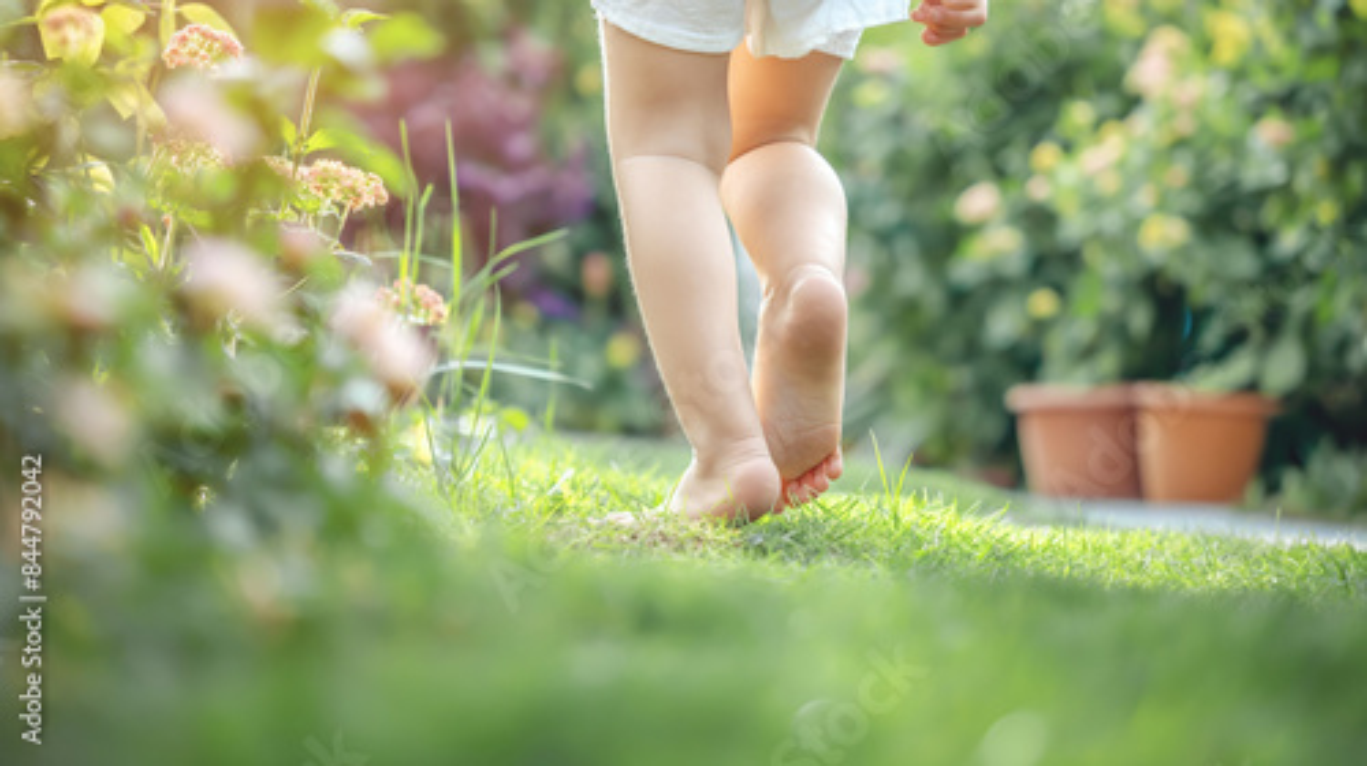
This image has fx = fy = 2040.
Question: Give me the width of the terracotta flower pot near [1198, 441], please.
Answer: about 0.20 m

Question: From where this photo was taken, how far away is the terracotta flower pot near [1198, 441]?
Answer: about 3.15 m

